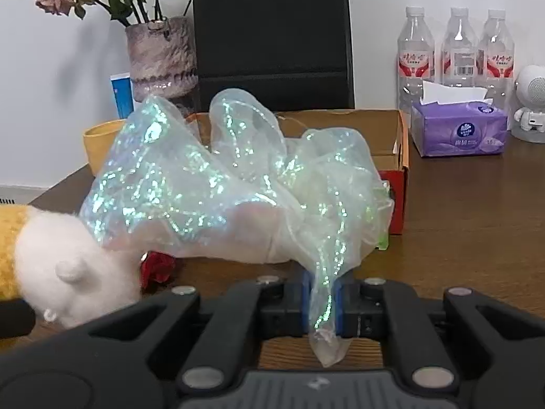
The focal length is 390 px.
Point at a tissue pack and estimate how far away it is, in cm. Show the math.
Position in the image: (466, 129)
Edges: (459, 103), (459, 155)
Apparent size = 155 - 103 = 52 px
Actual size ≈ 7.9 cm
Depth = focal length · actual size / apparent size = 390 · 7.9 / 52 = 59.2 cm
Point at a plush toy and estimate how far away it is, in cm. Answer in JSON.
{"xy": [40, 257], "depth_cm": 14.2}
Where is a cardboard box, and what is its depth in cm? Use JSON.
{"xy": [382, 129], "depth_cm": 57.8}
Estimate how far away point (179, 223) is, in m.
0.132
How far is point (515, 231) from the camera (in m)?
0.372
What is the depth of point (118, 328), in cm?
6.9
